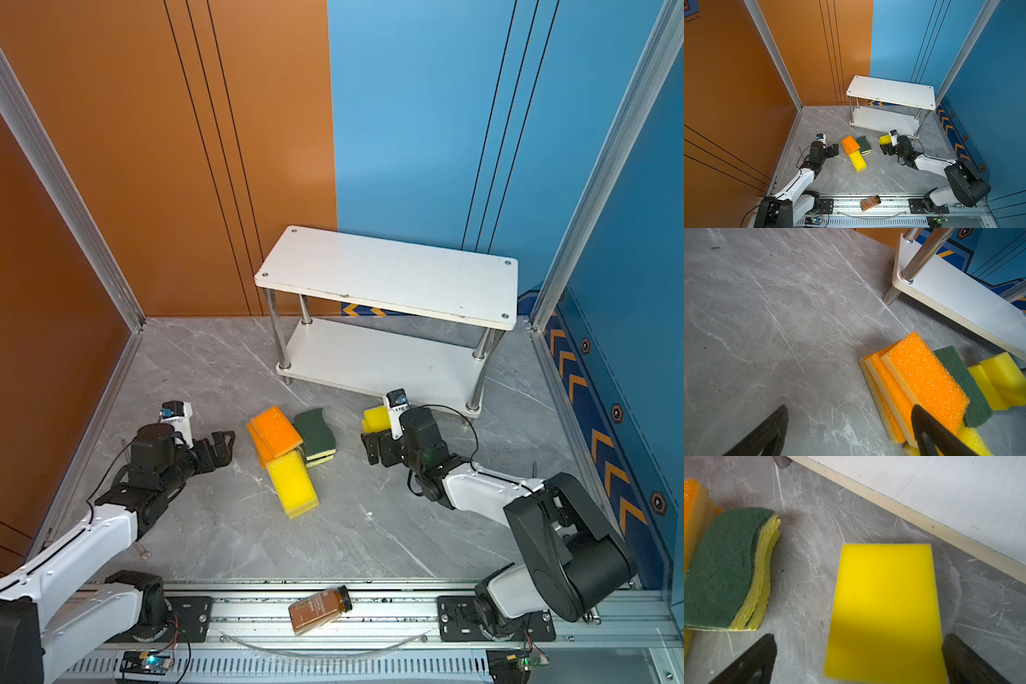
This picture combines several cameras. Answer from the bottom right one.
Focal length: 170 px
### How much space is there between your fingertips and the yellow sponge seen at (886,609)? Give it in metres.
0.027 m

